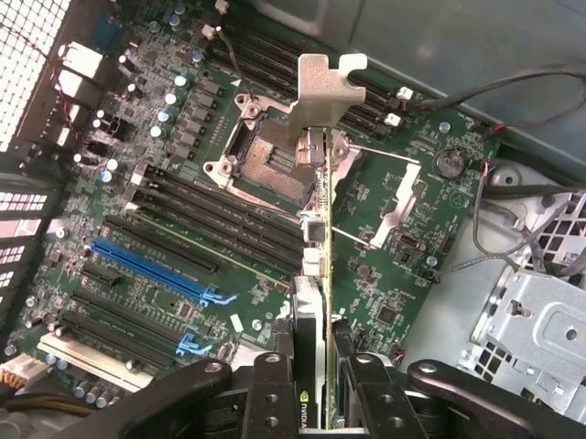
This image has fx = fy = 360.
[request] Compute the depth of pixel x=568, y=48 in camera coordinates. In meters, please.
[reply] 0.169 metres
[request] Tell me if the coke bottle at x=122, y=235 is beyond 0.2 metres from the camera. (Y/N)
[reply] I can't tell, because I don't see any coke bottle.
